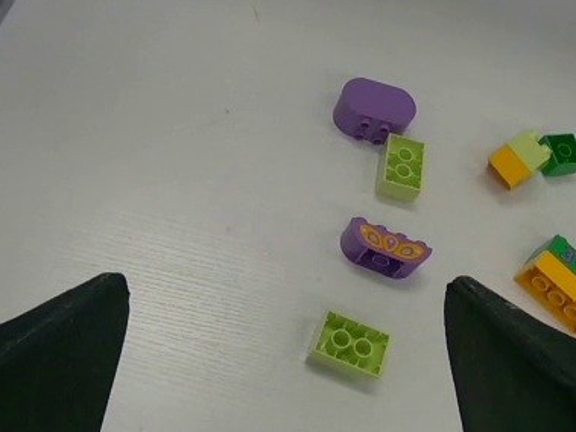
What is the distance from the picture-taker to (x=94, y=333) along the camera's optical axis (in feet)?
0.418

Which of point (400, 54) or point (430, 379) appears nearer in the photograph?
point (430, 379)

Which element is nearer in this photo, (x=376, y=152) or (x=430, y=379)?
(x=430, y=379)

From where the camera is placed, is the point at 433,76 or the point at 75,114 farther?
the point at 433,76

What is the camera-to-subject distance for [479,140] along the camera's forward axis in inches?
20.60

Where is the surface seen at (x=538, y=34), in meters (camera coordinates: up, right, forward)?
(0.188, 0.260, 0.606)

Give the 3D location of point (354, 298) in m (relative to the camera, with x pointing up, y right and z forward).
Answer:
(-0.060, 0.049, 0.431)

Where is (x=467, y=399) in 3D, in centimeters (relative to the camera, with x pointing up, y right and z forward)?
(-3.9, 3.8, 12.5)

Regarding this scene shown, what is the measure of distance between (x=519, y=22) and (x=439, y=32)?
98 mm

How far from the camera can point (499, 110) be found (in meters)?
0.545

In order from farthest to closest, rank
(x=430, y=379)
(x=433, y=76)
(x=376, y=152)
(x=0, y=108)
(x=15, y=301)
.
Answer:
1. (x=433, y=76)
2. (x=376, y=152)
3. (x=0, y=108)
4. (x=430, y=379)
5. (x=15, y=301)

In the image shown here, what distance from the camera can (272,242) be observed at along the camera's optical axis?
1.439ft

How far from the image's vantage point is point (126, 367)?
1.244 ft

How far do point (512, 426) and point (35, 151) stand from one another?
1.350 ft

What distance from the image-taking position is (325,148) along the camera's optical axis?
48.7 centimetres

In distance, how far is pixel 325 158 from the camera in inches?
18.98

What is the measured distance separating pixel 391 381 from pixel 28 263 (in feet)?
0.846

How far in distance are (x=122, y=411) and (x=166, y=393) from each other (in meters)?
0.028

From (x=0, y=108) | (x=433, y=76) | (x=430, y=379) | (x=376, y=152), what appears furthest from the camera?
(x=433, y=76)

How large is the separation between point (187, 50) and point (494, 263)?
0.308 meters

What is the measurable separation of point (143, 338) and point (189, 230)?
3.30 inches

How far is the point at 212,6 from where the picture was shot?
0.533 meters

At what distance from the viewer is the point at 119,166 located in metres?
0.443
